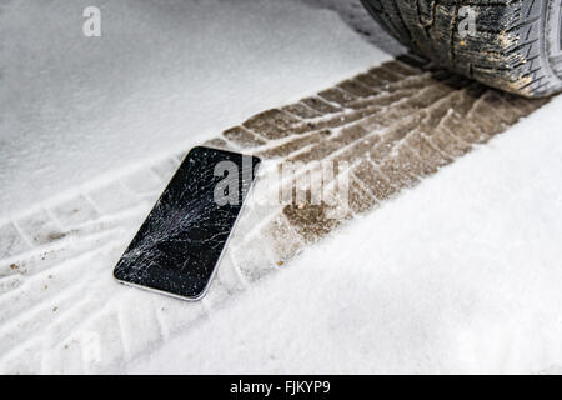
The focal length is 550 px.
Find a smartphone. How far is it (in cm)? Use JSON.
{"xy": [190, 224], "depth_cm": 45.7}
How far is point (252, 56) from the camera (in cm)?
61.8
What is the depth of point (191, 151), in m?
0.514
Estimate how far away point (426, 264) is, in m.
0.433
